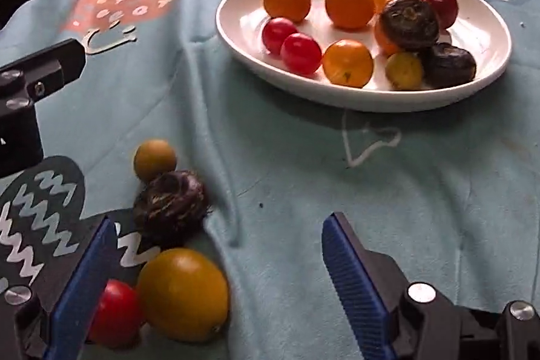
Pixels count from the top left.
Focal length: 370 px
1. Trimming a strip off just one side edge, which side, right or left, would you crop to cut out the red tomato seen at x=117, y=318 but keep the large orange seen at x=349, y=3?
left
2. If a laser pointer held at the dark brown wrinkled fruit seen at x=171, y=209 put its dot on the large orange seen at x=349, y=3, in which direction across the image was it shining, right or left?
right
3. If the camera were level and pointing due north, would the dark brown wrinkled fruit seen at x=171, y=209 be toward the east or west?
west
4. If the camera may only move in a straight line, which of the dark brown wrinkled fruit seen at x=171, y=209 or the large orange seen at x=349, y=3 is the shorter trip to bump?
the dark brown wrinkled fruit
5. If a level laser beam moves downward across the image from its top, which of the dark brown wrinkled fruit seen at x=171, y=209 or the red tomato seen at x=117, y=318 does it cross first?
the dark brown wrinkled fruit
